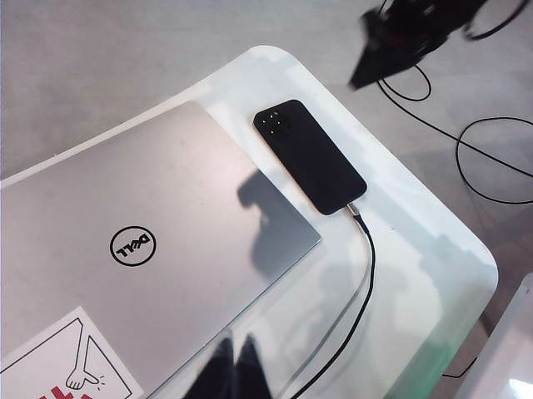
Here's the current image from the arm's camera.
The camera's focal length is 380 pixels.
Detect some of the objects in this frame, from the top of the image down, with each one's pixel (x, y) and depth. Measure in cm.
- black smartphone: [326, 176], 47.3 cm
- black charging cable: [354, 210], 46.8 cm
- silver laptop: [163, 230], 37.1 cm

